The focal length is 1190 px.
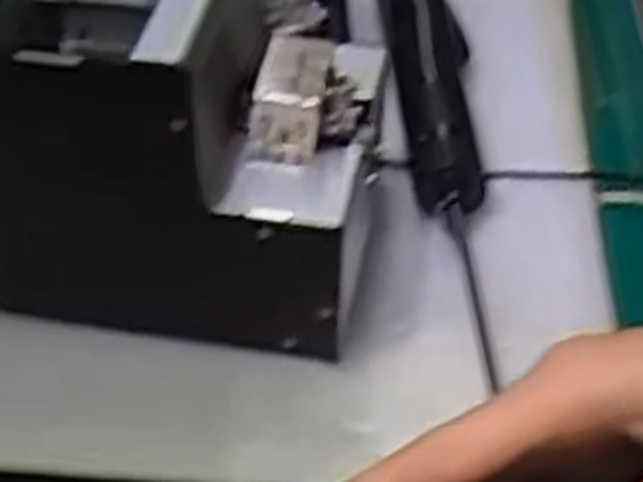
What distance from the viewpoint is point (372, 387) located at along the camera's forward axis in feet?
1.602

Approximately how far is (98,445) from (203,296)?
0.078 m

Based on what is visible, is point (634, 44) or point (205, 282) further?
point (634, 44)

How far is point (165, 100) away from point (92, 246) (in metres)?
0.096

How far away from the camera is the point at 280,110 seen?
46.5cm

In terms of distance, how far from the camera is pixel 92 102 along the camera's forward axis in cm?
41.9

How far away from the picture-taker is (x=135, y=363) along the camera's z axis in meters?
0.491

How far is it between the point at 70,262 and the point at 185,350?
0.061 meters

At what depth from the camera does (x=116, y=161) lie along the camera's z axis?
441 mm

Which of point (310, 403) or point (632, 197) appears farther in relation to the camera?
point (632, 197)

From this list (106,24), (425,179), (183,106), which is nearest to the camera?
(183,106)

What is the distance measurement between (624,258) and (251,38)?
0.193 metres

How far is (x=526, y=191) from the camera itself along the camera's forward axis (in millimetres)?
570

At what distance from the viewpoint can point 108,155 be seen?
17.33 inches

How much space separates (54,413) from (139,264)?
0.071 m

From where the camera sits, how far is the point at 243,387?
48.2cm

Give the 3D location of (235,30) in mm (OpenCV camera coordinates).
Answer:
(-37, -90, 511)

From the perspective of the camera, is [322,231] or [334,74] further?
[334,74]

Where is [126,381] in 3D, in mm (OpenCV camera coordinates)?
(-81, 58, 486)

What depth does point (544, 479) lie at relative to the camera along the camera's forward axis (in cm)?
29.2

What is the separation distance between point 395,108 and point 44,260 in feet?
0.584

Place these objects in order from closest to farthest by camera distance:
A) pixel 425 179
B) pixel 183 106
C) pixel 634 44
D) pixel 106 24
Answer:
pixel 183 106 < pixel 106 24 < pixel 425 179 < pixel 634 44

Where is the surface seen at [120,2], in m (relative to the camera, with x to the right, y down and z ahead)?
(-0.078, -0.092, 0.458)
